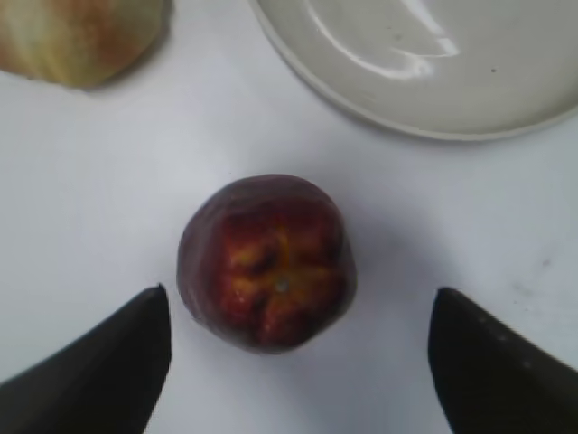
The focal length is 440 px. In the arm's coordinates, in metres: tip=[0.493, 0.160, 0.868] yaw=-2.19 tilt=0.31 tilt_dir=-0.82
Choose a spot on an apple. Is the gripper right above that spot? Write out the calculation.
Apple: at (265, 261)
Spot straight below the gripper: (294, 305)
Gap right in the image ~ -0.009 m
Gap up in the image ~ 0.012 m
Image right, in the arm's axes = (cos(yaw), sin(yaw)) = (cos(-2.19), sin(-2.19)) = (-0.580, -0.814)
Image up, in the arm's axes = (-sin(yaw), cos(yaw)) = (0.814, -0.580)
Move = gap right * image right + gap up * image up = -0.009 * (-0.580, -0.814) + 0.012 * (0.814, -0.580) = (0.015, 0.000) m
Goal = tip + move = (0.493, 0.160) + (0.015, 0.000) = (0.508, 0.160) m
Distance to move = sqrt(0.015**2 + 0.000**2) = 0.015 m
Lined up (within 0.02 m)? 0.015 < 0.02, so yes
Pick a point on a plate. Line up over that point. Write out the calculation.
Plate: at (434, 117)
Spot straight below the gripper: (294, 305)
Gap right in the image ~ 0.068 m
Gap up in the image ~ 0.065 m
Image right, in the arm's axes = (cos(yaw), sin(yaw)) = (cos(-2.19), sin(-2.19)) = (-0.580, -0.814)
Image up, in the arm's axes = (-sin(yaw), cos(yaw)) = (0.814, -0.580)
Move = gap right * image right + gap up * image up = 0.068 * (-0.580, -0.814) + 0.065 * (0.814, -0.580) = (0.013, -0.093) m
Goal = tip + move = (0.493, 0.160) + (0.013, -0.093) = (0.506, 0.067) m
Distance to move = sqrt(0.013**2 + (-0.093)**2) = 0.094 m
Lined up to begin with (within 0.02 m)? 0.094 >= 0.02, so no
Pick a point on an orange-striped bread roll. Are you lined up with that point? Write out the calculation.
Orange-striped bread roll: at (81, 40)
Spot straight below the gripper: (294, 305)
Gap right in the image ~ -0.076 m
Gap up in the image ~ 0.087 m
Image right, in the arm's axes = (cos(yaw), sin(yaw)) = (cos(-2.19), sin(-2.19)) = (-0.580, -0.814)
Image up, in the arm's axes = (-sin(yaw), cos(yaw)) = (0.814, -0.580)
Move = gap right * image right + gap up * image up = -0.076 * (-0.580, -0.814) + 0.087 * (0.814, -0.580) = (0.115, 0.011) m
Goal = tip + move = (0.493, 0.160) + (0.115, 0.011) = (0.608, 0.171) m
Distance to move = sqrt(0.115**2 + 0.011**2) = 0.116 m
Lined up (within 0.02 m)? 0.116 >= 0.02, so no
